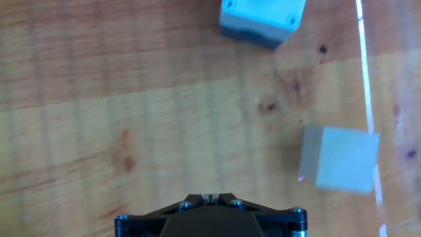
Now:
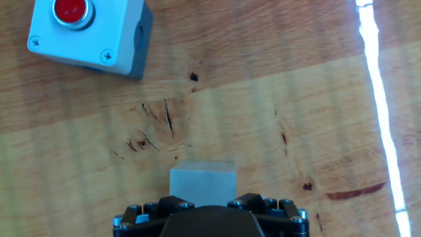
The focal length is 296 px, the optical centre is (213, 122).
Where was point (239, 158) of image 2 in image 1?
[357, 125]
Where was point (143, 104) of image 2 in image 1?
[275, 71]
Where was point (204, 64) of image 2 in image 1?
[334, 39]
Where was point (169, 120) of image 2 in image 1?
[297, 87]
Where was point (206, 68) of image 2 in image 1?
[335, 42]
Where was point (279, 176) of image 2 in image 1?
[389, 142]
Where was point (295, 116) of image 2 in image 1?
[408, 91]
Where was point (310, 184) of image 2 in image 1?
[413, 151]
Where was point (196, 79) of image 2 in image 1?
[325, 52]
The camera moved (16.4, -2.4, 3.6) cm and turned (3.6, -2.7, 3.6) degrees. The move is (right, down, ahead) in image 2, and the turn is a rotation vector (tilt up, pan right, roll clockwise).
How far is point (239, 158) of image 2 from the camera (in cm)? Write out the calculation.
Match in image 1: (357, 125)
Lens distortion: small
Without the rotation = (357, 125) rotated by (-3.6, 2.7, -3.6) degrees = (375, 134)
Parallax in x = 375 - 239 = 136 px
Pixels from centre = 375 - 213 = 162 px
Depth = (focal length × move right - pixels from centre × move ahead) / parallax = (296 × 16.4 - 162 × 3.6) / 136 = (4854.4 - 583.2) / 136 = 4271.2 / 136 = 31.4 cm
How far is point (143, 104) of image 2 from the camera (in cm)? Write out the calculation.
Match in image 1: (275, 71)
Lens distortion: small
Without the rotation = (275, 71) rotated by (-3.6, 2.7, -3.6) degrees = (286, 85)
Parallax in x = 286 - 143 = 143 px
Pixels from centre = 286 - 213 = 73 px
Depth = (focal length × move right - pixels from centre × move ahead) / parallax = (296 × 16.4 - 73 × 3.6) / 143 = (4854.4 - 262.8) / 143 = 4591.6 / 143 = 32.1 cm
